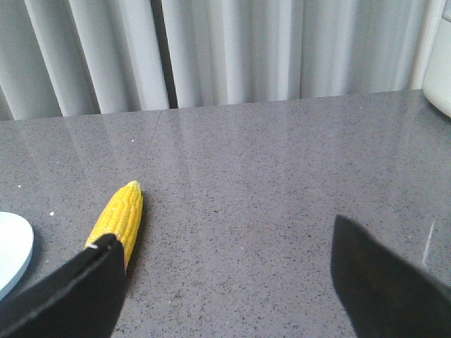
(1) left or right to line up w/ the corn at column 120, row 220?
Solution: Left
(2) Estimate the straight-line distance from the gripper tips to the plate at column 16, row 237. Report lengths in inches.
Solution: 16.4 inches
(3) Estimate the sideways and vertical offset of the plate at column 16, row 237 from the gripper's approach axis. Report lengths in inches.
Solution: Left by 10.3 inches; down by 6.7 inches
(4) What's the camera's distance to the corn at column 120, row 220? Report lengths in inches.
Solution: 15.8 inches
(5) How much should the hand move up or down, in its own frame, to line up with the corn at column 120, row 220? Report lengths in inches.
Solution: Down by 5.3 inches
